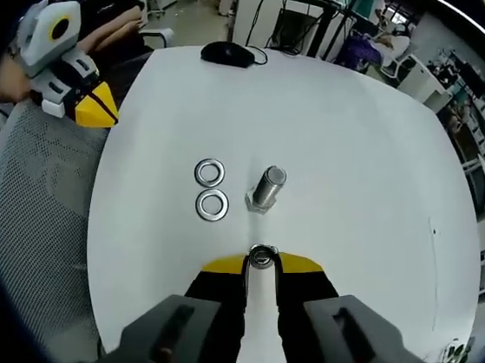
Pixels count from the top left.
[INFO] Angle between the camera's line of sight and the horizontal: 65°
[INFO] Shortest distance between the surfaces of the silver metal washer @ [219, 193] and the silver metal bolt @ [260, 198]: 19 mm
